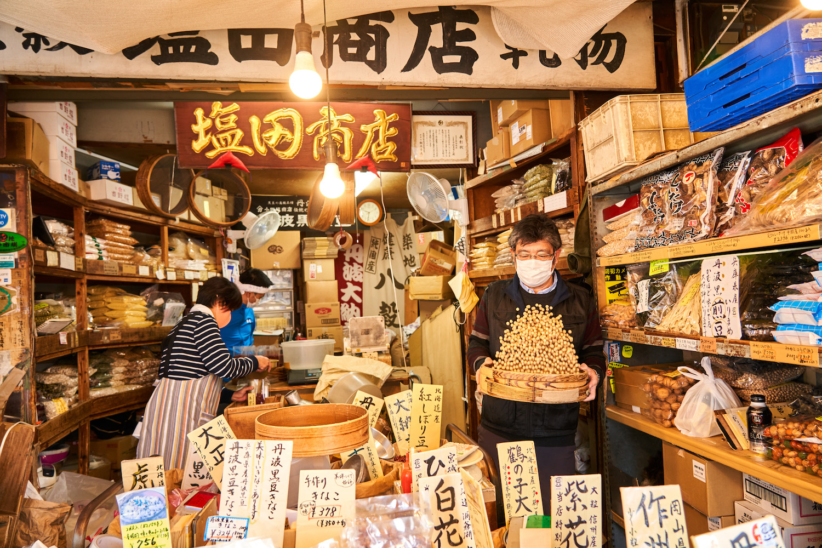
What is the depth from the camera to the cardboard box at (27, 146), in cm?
297.9
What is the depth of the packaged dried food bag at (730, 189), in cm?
199.7
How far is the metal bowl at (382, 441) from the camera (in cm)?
199.1
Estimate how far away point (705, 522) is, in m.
2.059
